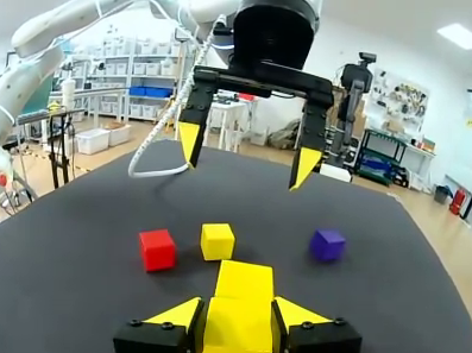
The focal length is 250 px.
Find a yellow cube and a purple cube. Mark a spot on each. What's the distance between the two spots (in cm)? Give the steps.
Yellow cube: at (216, 241), depth ≈ 26.6 cm
Purple cube: at (327, 245), depth ≈ 29.7 cm
Offset in the image plane ≈ 13.2 cm
Depth offset = 29.7 − 26.6 = 3.1 cm
Straight-line distance = √(offset in the image plane² + depth offset²) = √(13.2² + 3.1²) = 13.6 cm
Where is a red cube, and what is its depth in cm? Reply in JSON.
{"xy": [158, 247], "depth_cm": 23.3}
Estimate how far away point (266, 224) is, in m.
0.366
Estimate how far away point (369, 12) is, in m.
2.942
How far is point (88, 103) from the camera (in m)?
3.823
